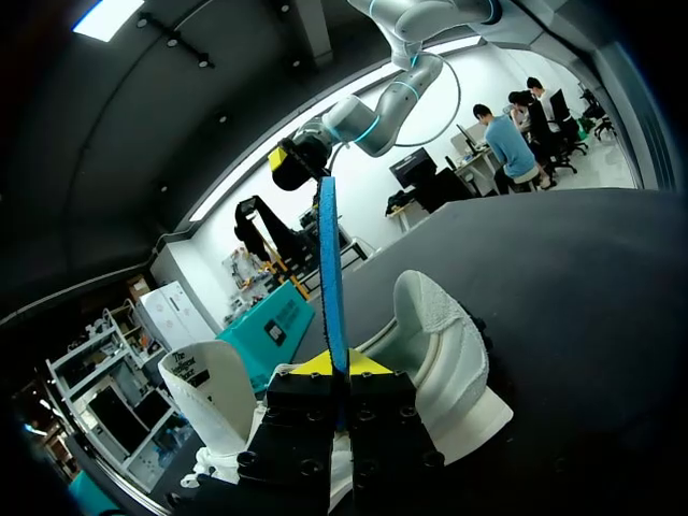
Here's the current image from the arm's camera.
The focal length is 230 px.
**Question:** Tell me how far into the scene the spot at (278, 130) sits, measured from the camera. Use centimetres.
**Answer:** Estimated at 256.4 centimetres.

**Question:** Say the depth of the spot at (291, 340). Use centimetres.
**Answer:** Roughly 52.1 centimetres from the viewpoint.

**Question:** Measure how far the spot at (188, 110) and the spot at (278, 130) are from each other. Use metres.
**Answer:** Around 1.281 metres.

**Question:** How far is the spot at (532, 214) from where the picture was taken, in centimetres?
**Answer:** Close to 28.8 centimetres.

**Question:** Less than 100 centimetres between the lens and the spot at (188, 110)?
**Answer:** Nope

